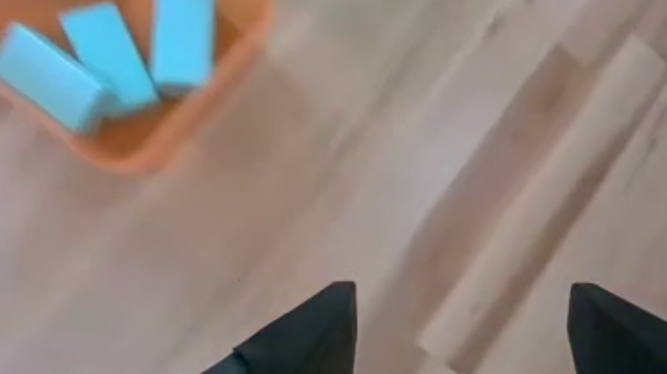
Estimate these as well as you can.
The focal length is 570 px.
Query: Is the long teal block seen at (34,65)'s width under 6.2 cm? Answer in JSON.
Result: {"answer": true}
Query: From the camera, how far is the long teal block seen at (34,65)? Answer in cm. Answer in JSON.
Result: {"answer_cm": 29.3}
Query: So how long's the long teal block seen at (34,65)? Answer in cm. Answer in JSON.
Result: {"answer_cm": 6.1}
